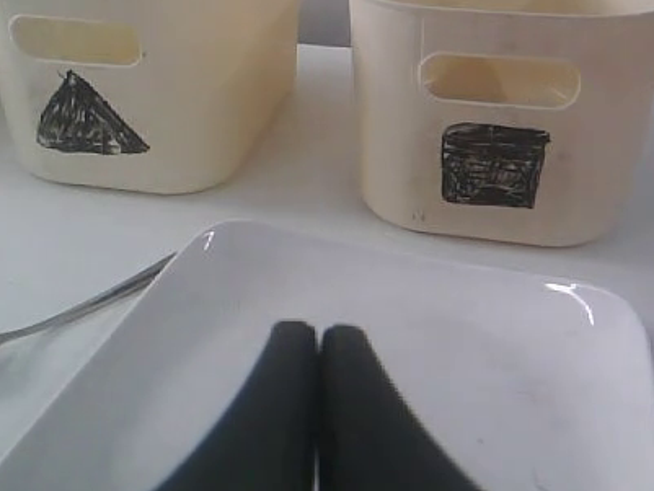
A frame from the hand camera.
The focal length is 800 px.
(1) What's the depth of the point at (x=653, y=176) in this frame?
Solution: approximately 51.7cm
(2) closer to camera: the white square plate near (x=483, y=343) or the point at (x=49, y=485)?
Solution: the point at (x=49, y=485)
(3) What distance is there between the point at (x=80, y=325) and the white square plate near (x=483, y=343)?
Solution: approximately 19.9cm
